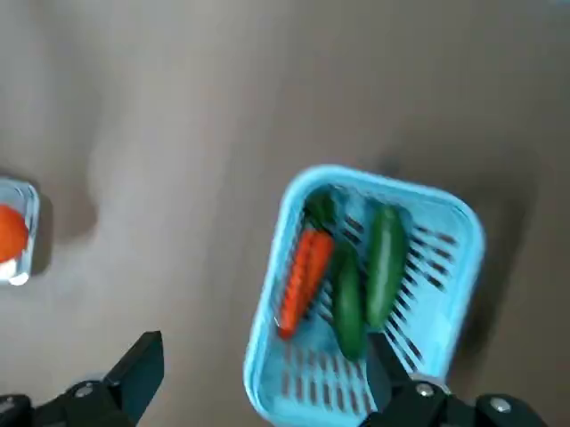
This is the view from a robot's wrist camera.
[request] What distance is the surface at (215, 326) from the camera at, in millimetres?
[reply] 515 millimetres.
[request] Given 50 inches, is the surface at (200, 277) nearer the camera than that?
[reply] Yes.
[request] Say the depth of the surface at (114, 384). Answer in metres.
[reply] 0.105 metres.
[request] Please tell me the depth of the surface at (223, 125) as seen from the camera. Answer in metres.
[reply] 0.479 metres.
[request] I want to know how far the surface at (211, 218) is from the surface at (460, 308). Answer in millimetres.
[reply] 333 millimetres.
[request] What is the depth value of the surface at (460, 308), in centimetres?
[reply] 34.8 centimetres.
